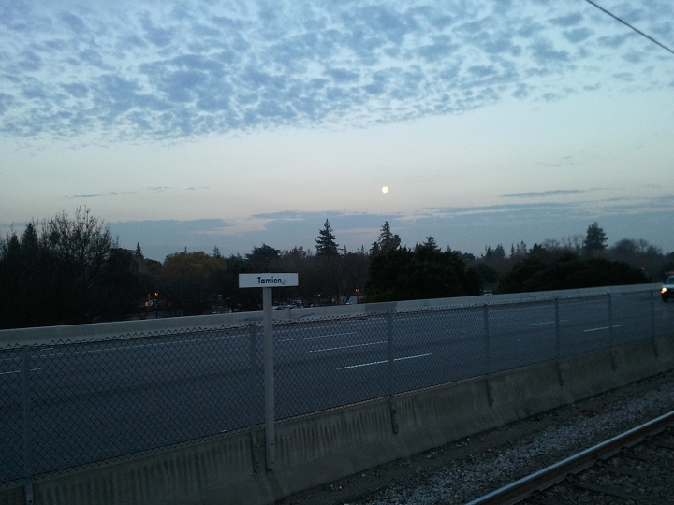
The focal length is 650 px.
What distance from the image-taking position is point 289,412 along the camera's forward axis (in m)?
8.14

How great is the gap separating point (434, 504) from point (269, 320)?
2.72 metres

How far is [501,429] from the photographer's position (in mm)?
10602

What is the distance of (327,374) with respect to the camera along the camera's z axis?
1159 centimetres

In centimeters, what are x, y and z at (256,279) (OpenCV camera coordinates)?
(-89, 30, 720)

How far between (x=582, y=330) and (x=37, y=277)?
24.8 metres

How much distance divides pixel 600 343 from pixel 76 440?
1188cm

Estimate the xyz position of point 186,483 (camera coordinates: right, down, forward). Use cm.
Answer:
(-149, 229, 643)

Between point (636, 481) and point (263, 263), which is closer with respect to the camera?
point (636, 481)

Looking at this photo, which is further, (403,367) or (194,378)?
(403,367)

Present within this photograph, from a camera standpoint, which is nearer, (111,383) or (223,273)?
(111,383)

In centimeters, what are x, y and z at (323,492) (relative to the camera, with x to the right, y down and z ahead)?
(-16, 276, 746)

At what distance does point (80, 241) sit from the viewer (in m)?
37.0

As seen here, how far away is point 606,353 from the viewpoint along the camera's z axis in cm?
1461

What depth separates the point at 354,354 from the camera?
13102 mm

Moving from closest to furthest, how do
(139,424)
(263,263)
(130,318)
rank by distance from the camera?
(139,424)
(130,318)
(263,263)

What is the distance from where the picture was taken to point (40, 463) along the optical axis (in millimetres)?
6508

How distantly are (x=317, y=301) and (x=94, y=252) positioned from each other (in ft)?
44.8

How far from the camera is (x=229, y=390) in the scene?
9523 mm

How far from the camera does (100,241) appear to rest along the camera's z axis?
3791 cm

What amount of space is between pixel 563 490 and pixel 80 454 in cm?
536

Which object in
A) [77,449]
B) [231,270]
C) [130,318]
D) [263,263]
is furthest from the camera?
[263,263]

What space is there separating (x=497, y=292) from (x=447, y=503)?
59.0 meters
